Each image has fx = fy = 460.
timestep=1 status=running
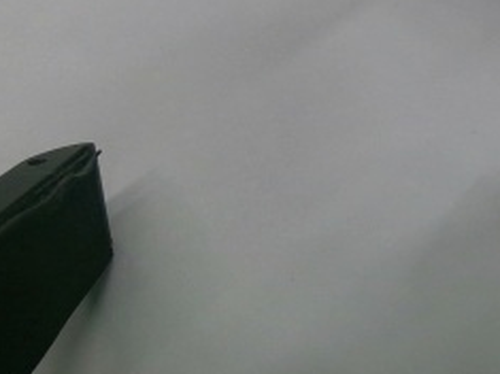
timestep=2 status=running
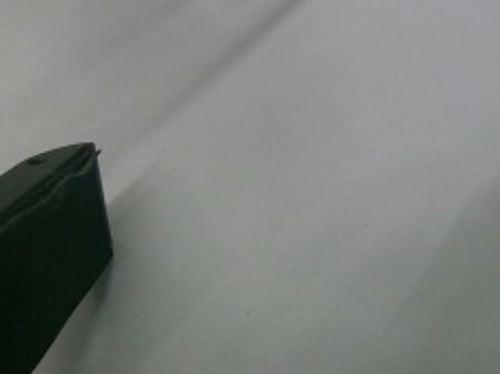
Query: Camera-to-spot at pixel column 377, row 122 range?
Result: 10.5 cm.
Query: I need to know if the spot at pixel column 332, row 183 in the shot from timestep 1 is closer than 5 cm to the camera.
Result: No.
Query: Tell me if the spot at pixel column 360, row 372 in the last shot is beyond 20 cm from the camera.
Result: No.
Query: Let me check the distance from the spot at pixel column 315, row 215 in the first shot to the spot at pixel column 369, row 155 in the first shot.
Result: 1.8 cm.
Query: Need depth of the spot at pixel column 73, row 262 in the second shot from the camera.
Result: 7.8 cm.
